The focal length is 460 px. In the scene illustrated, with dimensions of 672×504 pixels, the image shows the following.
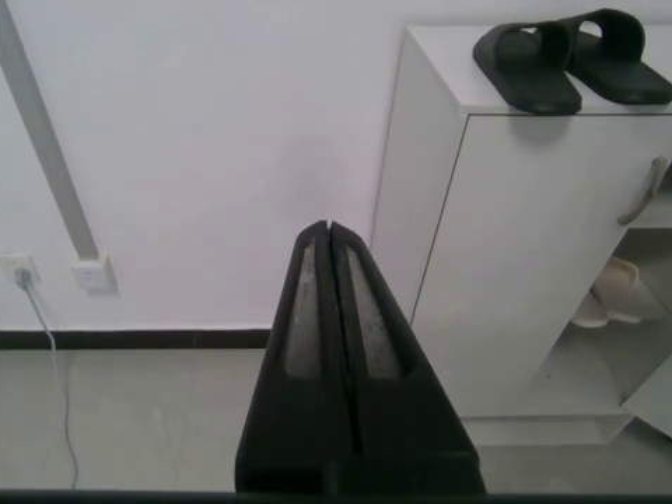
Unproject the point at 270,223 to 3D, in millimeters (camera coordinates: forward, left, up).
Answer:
(710, 106, 45)

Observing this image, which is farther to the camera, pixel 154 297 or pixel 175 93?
pixel 154 297

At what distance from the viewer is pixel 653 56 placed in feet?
1.648

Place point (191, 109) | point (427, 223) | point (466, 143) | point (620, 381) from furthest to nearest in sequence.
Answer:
point (620, 381), point (191, 109), point (427, 223), point (466, 143)

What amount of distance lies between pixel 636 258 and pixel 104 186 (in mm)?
815

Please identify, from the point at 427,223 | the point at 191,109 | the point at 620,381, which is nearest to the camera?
the point at 427,223

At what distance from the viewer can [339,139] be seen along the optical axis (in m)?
0.634

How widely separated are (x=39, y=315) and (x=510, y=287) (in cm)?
78.5

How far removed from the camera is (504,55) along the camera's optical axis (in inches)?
16.71

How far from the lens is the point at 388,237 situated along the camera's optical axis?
2.096 ft

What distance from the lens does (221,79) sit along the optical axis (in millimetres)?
560

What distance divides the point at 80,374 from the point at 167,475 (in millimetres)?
265

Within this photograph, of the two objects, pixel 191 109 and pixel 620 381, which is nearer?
pixel 191 109

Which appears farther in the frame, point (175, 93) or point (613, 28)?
point (175, 93)

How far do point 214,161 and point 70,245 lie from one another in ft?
0.941

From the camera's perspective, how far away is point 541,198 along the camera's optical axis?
44.8cm

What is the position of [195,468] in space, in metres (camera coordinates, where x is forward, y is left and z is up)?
(0.739, 0.240, -0.366)

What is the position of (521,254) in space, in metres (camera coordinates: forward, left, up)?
(0.498, -0.192, -0.002)

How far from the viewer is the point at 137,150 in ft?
1.976

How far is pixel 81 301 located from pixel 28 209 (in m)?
0.204

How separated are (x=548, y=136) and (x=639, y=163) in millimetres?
105

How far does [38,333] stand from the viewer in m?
0.806

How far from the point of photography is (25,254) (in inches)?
27.23
